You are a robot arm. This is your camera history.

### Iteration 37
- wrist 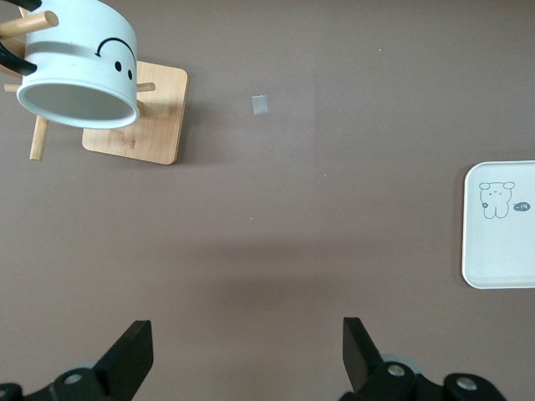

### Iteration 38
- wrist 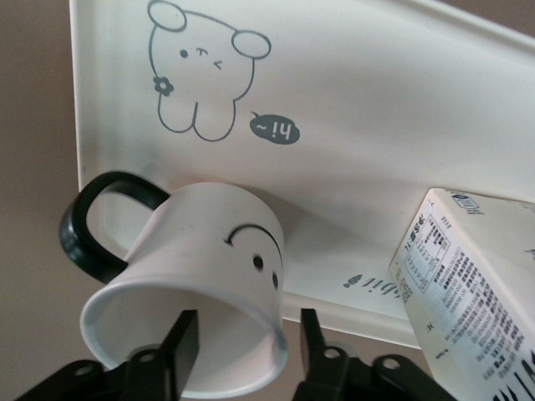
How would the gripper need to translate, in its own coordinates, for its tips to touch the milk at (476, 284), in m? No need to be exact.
right: 0.10, then up: 0.03, then back: 0.02
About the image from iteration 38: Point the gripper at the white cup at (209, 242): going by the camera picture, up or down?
up
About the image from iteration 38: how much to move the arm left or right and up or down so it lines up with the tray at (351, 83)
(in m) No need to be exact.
right: 0.05, then up: 0.12
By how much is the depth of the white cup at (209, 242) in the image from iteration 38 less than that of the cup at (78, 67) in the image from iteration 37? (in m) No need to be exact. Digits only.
0.11
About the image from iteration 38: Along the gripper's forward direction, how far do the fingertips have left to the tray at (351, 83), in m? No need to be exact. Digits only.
0.01
